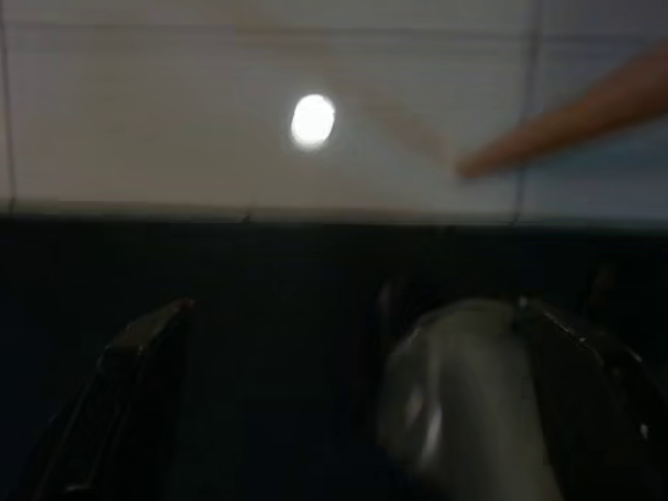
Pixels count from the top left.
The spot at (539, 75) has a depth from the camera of 606 millimetres.
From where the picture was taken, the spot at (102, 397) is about 74 millimetres away.
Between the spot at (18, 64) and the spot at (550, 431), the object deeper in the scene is the spot at (18, 64).
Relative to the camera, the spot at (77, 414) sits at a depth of 71 millimetres.
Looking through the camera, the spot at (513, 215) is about 627 millimetres away.
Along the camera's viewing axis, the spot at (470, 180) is 622 millimetres out.
